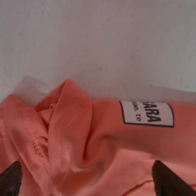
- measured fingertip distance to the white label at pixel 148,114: 5.8 cm.
